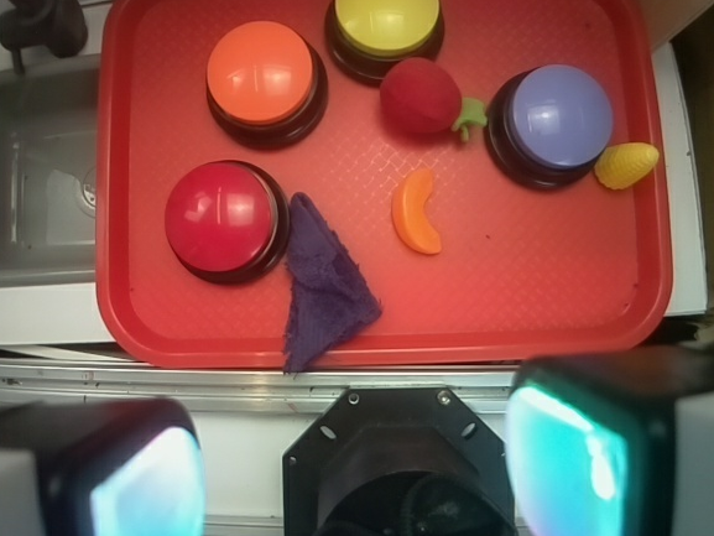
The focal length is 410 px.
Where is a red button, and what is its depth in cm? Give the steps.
Pixel: (220, 217)
Edge pixels: (225, 161), (225, 284)
Span in the image = 284 - 161 = 123 px
Physical span ≈ 8.1 cm
Distance = focal length · physical span / span in the image = 410 · 8.1 / 123 = 27.0 cm
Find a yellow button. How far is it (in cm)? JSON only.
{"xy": [387, 16], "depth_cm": 26.0}
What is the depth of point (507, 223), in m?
0.29
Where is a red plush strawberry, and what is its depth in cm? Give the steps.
Pixel: (422, 95)
Edge pixels: (407, 131), (453, 79)
Span in the image = √((453 - 407)² + (131 - 79)²) = 69 px
Physical span ≈ 4.3 cm
Distance = focal length · physical span / span in the image = 410 · 4.3 / 69 = 25.6 cm
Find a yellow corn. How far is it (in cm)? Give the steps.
Pixel: (626, 165)
Edge pixels: (594, 166), (655, 166)
Span in the image = 655 - 594 = 61 px
Physical span ≈ 3.9 cm
Distance = focal length · physical span / span in the image = 410 · 3.9 / 61 = 26.2 cm
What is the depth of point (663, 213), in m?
0.28
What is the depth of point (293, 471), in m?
0.27
